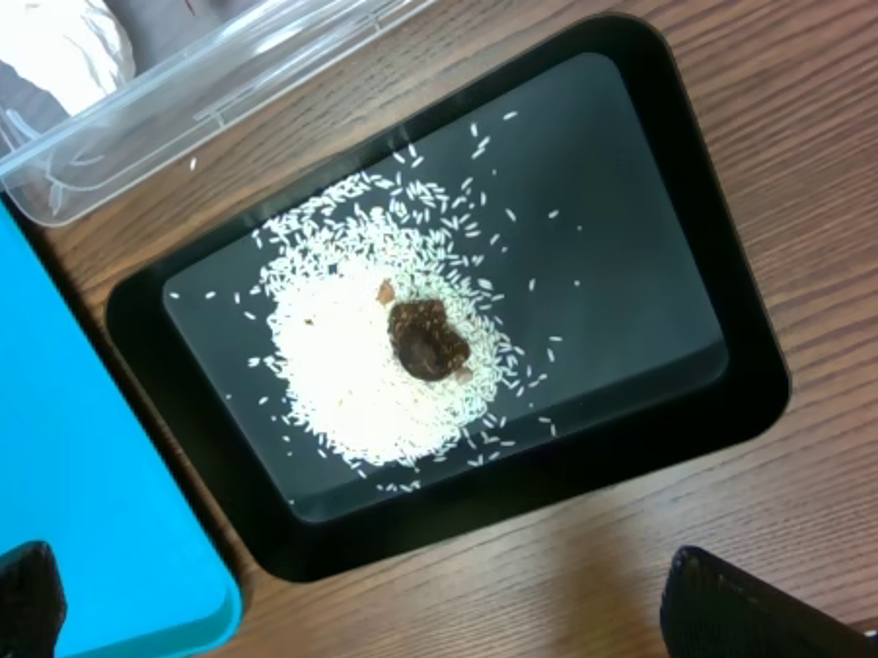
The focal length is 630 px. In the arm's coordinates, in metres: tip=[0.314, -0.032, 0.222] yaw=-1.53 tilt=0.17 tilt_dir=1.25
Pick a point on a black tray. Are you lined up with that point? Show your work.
Black tray: pixel (664, 390)
Spot straight below the gripper: (437, 253)
Error right in the picture ≈ 0.115 m
Error up in the picture ≈ -0.063 m
Picture right, in the arm's axes = (cos(yaw), sin(yaw)) = (cos(-1.53), sin(-1.53)) = (0.041, -0.999)
Picture up, in the arm's axes = (-sin(yaw), cos(yaw)) = (0.999, 0.041)
Move = error right * picture right + error up * picture up = 0.115 * (0.041, -0.999) + (-0.063) * (0.999, 0.041) = (-0.058, -0.117) m
Target = tip + move = (0.314, -0.032) + (-0.058, -0.117) = (0.256, -0.149) m
Distance to move = sqrt((-0.058)^2 + (-0.117)^2) = 0.131 m
Lined up (within 0.02 m)? 0.131 >= 0.02, so no
